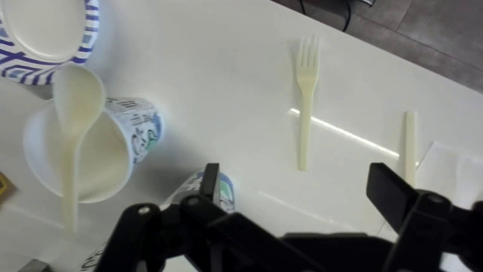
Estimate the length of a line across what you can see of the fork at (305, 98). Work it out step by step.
Actual size ≈ 14.6 cm
Endpoints: (303, 170), (308, 40)
Size in the image = sqrt((308 - 303)^2 + (170 - 40)^2) = 130 px
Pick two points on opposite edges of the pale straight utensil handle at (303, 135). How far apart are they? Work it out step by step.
Actual size ≈ 8.8 cm
Endpoints: (301, 170), (307, 95)
Size in the image = sqrt((307 - 301)^2 + (170 - 95)^2) = 75 px
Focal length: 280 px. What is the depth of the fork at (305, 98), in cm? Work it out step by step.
Depth = focal length * actual size / size in the image = 280 * 14.6 / 130 = 31.4 cm
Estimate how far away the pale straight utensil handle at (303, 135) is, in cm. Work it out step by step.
Depth = focal length * actual size / size in the image = 280 * 8.8 / 75 = 32.9 cm
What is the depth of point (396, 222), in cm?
13.1
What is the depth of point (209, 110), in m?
0.320
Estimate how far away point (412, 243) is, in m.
0.083
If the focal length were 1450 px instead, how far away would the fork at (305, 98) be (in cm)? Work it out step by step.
Depth = focal length * actual size / size in the image = 1450 * 14.6 / 130 = 162.8 cm
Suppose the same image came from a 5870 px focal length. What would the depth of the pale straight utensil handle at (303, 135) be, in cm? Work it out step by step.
Depth = focal length * actual size / size in the image = 5870 * 8.8 / 75 = 688.7 cm
